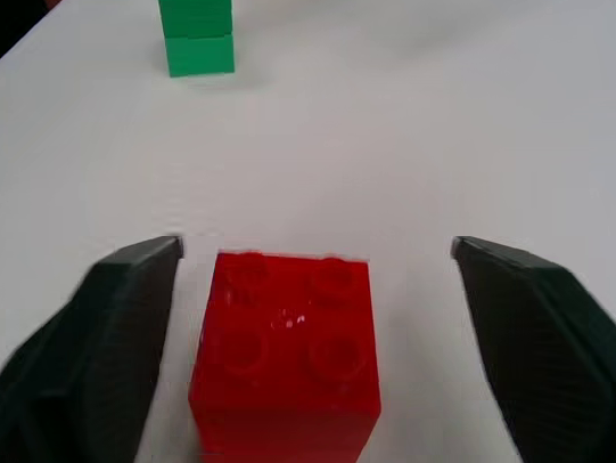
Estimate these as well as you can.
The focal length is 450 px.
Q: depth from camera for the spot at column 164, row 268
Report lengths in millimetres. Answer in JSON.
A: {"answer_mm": 92}
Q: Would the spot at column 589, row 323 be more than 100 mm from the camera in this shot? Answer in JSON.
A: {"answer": false}
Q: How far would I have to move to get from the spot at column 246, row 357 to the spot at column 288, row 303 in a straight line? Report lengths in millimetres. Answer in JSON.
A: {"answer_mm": 14}
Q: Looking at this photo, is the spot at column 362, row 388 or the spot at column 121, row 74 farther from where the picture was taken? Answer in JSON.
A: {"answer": "spot at column 121, row 74"}
